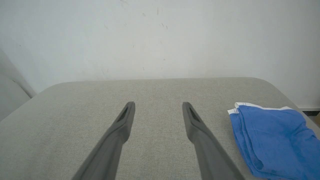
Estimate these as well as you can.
The photo places the garment at pixel x=272, y=135 at a depth of 9.4 inches.
The distance from pixel x=42, y=36 to the garment at pixel x=272, y=135 is 43.0 inches.
The depth at pixel x=284, y=162 is 7.8 inches.
Looking at pixel x=68, y=119 and pixel x=281, y=168, the camera sits closer to pixel x=281, y=168.
The distance from the camera to pixel x=113, y=111 is 15.3 inches.
